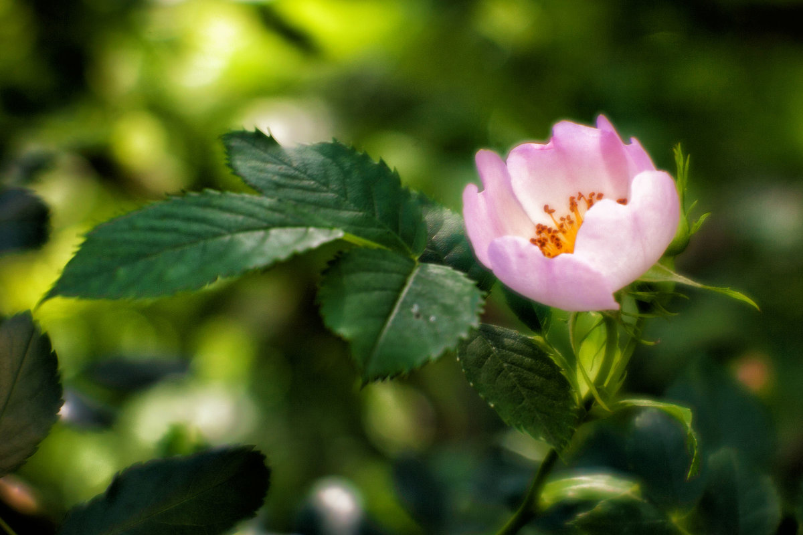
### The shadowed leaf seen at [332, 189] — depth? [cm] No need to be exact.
The depth is 15 centimetres.

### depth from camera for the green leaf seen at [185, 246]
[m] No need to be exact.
About 0.14 metres from the camera.

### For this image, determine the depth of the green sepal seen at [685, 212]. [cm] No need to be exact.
It's about 15 centimetres away.

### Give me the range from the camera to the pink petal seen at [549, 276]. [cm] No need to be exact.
14 centimetres.

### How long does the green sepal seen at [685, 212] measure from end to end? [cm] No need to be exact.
I make the green sepal seen at [685, 212] about 2 centimetres.

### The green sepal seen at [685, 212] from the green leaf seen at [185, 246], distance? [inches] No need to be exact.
They're about 3 inches apart.

